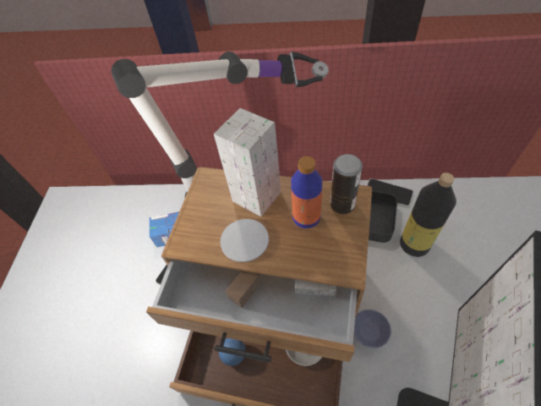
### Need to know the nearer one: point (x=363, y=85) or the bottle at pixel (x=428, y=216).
bottle at pixel (x=428, y=216)

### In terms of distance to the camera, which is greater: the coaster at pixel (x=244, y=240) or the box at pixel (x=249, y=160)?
coaster

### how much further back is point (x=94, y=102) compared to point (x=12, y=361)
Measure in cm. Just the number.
43.2

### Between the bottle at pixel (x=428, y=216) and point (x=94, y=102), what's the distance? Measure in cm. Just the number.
126.3

